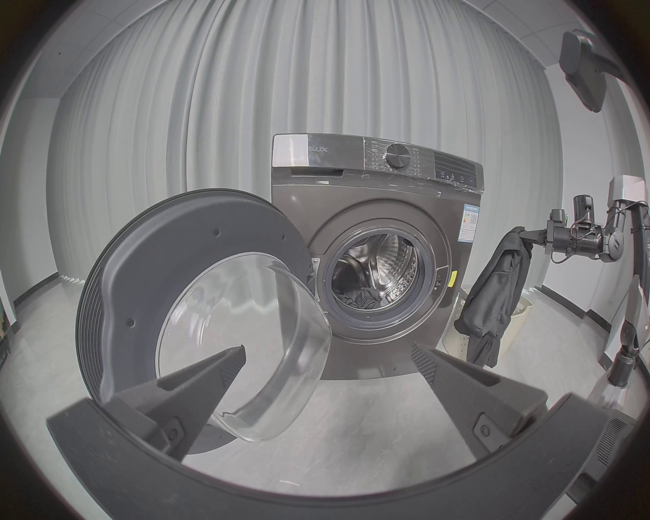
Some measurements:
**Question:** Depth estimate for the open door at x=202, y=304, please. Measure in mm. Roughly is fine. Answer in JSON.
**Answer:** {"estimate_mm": 183}

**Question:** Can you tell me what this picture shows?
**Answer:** A fisheye view past a gripper's two fingers shows a grey front-loading washing machine with its round door open, while a robot arm on the right holds a dark cloth above a pale basket in a curtained room.

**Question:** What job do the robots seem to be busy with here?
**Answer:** Handling laundry at a washing machine

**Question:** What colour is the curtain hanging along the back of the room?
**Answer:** The curtain is a pale grey-white.

